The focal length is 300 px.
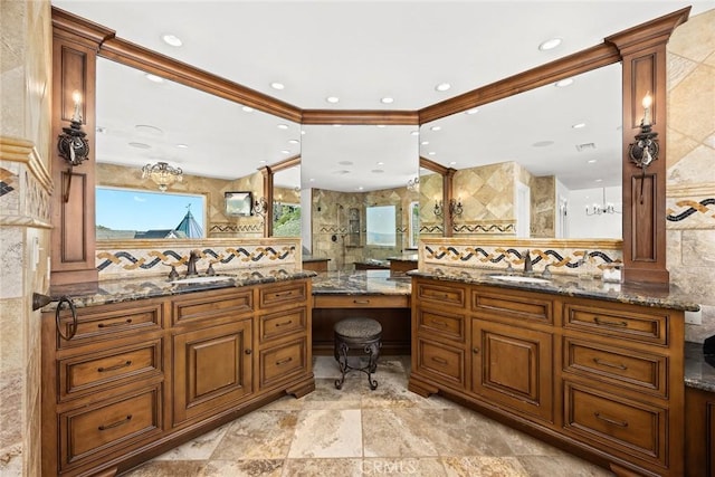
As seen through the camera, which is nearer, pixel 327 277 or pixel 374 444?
pixel 374 444

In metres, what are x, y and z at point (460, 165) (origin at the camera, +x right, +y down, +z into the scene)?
(0.99, -0.70, 2.92)

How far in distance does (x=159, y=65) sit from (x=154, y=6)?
0.57 metres

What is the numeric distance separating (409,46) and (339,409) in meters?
2.55

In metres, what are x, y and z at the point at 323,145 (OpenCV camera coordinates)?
(-0.38, -1.02, 3.36)

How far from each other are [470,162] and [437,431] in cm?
221

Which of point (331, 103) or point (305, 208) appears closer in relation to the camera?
point (331, 103)

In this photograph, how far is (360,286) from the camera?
9.37ft

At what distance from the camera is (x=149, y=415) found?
1.67 m

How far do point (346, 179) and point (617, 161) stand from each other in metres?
2.67

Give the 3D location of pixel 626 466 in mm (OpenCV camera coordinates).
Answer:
(1354, 1149, 1536)

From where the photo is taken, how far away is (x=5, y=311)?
915mm

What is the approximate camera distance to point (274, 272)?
2.47m

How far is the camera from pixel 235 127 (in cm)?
270

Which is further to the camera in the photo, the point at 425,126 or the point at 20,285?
the point at 425,126

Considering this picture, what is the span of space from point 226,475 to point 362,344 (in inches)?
46.1

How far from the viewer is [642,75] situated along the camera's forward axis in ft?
6.22

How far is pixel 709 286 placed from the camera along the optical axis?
69.8 inches

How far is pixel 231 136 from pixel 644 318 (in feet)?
10.0

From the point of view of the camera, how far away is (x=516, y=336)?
75.2 inches

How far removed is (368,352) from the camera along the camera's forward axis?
2645 mm

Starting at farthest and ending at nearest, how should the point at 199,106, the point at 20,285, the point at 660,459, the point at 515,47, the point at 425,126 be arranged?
1. the point at 425,126
2. the point at 199,106
3. the point at 515,47
4. the point at 660,459
5. the point at 20,285

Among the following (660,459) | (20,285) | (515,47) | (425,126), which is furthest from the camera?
(425,126)
